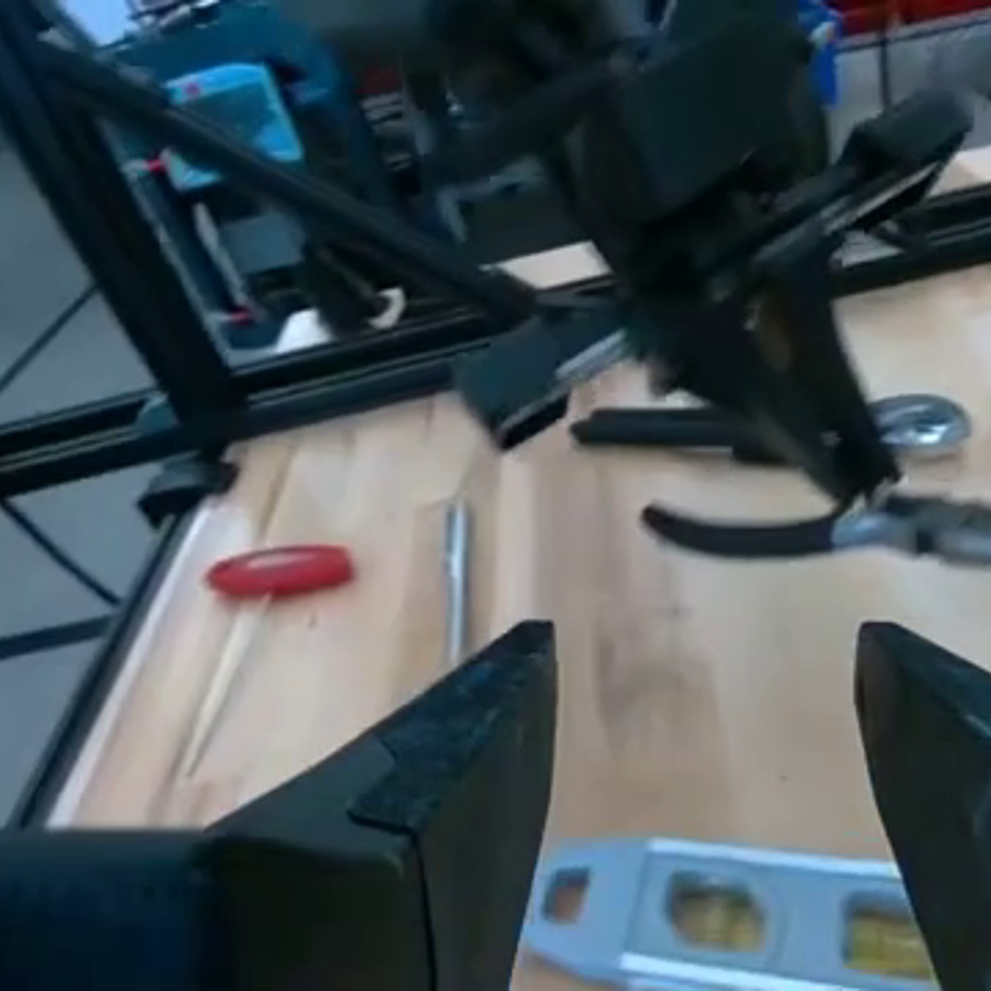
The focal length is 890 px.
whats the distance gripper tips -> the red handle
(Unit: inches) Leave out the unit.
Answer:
14.6
